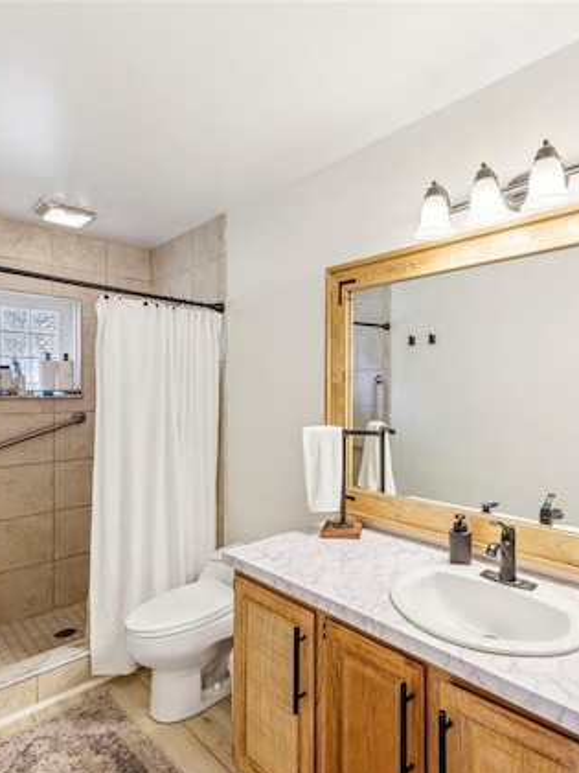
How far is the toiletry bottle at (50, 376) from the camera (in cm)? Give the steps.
Edges: (47, 351), (47, 395)
True size ~ 27.1 cm
Apparent size = 395 - 351 = 44 px
Focal length ~ 480 px
Distance from the camera = focal length * true size / apparent size = 480 * 27.1 / 44 = 295.6 cm
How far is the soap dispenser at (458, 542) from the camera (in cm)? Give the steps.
Edges: (460, 513), (459, 565)
True size ~ 16.1 cm
Apparent size = sqrt((460 - 459)**2 + (565 - 513)**2) = 52 px
Distance from the camera = focal length * true size / apparent size = 480 * 16.1 / 52 = 148.6 cm
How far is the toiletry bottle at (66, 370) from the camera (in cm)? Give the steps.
Edges: (65, 352), (66, 393)
True size ~ 25.9 cm
Apparent size = sqrt((66 - 65)**2 + (393 - 352)**2) = 41 px
Distance from the camera = focal length * true size / apparent size = 480 * 25.9 / 41 = 303.2 cm
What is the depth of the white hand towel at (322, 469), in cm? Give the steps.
Edges: (322, 424), (322, 514)
True size ~ 35.8 cm
Apparent size = 514 - 424 = 90 px
Distance from the camera = focal length * true size / apparent size = 480 * 35.8 / 90 = 190.9 cm
